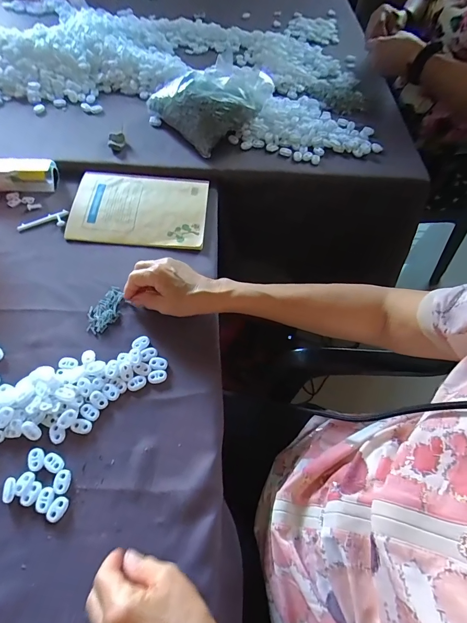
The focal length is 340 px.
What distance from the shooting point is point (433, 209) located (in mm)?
890

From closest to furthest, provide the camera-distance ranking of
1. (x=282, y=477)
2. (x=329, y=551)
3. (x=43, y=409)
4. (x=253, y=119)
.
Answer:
(x=329, y=551) → (x=43, y=409) → (x=282, y=477) → (x=253, y=119)

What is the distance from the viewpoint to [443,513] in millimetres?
230

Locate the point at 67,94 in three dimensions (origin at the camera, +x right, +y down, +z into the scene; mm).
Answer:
(-333, -435, 685)

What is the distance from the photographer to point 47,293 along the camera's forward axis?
1.548ft

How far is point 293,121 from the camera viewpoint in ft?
2.181

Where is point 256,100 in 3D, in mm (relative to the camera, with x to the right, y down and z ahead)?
(44, -399, 645)

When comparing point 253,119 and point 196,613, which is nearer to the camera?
point 196,613

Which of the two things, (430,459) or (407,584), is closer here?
(407,584)

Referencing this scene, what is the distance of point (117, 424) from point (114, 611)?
0.172m

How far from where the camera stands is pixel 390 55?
705 mm

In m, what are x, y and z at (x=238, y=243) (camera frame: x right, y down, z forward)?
(0.014, -0.170, 0.853)

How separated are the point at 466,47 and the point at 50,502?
1.034 meters

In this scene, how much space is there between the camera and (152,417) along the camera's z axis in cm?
39.5

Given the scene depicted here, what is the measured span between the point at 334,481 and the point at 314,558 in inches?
2.68

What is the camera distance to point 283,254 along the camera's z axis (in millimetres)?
880

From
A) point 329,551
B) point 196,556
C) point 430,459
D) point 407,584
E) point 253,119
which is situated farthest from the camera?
point 253,119

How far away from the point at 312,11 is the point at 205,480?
1.489m

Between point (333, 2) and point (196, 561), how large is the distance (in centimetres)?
149.6

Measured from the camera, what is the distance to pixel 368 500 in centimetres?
29.3

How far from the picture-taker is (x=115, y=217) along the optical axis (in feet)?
1.754

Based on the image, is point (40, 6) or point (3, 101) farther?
point (40, 6)

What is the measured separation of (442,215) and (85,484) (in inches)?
39.87
